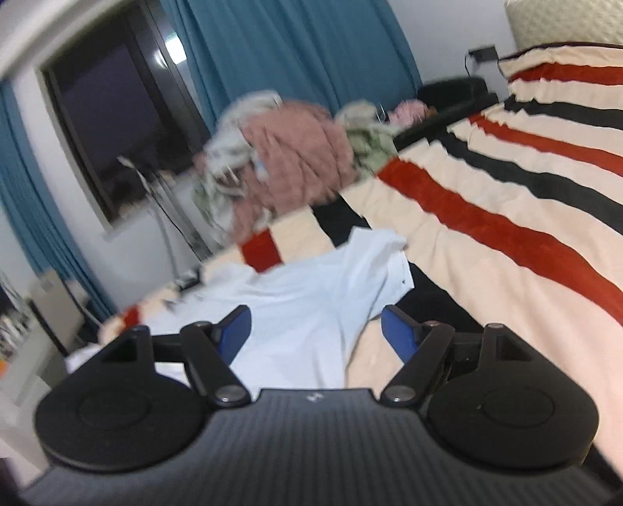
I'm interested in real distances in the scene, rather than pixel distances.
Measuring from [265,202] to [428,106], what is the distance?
120.5 centimetres

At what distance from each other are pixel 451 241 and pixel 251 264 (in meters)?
0.431

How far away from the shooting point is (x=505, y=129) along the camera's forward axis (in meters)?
0.693

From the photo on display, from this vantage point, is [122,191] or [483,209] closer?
[483,209]

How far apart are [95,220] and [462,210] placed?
6.934 ft

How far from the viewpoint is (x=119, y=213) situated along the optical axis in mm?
1703

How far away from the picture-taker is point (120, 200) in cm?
168.5

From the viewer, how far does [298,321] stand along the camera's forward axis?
426 mm

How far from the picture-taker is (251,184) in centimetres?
128.4

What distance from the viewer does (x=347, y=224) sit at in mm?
628

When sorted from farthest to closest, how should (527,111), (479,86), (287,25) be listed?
(287,25) > (479,86) > (527,111)

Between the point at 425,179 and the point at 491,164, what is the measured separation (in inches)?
7.07

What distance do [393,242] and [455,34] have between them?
4.977 feet

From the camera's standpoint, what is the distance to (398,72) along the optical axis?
171.4 centimetres

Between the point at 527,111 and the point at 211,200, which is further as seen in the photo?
the point at 211,200

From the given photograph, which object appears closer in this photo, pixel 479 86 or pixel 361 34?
pixel 479 86

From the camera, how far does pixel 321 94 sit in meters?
1.662

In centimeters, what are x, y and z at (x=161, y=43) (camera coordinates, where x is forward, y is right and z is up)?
(142.2, -105.9, 133.4)

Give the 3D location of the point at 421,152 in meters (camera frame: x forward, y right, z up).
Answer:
(0.715, 0.283, 0.231)

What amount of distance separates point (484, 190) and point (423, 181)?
0.145 metres

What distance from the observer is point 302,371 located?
0.336 meters

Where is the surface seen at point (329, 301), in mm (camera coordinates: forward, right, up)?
(454, 22, -100)

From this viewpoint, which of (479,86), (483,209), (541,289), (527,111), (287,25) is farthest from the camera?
(287,25)
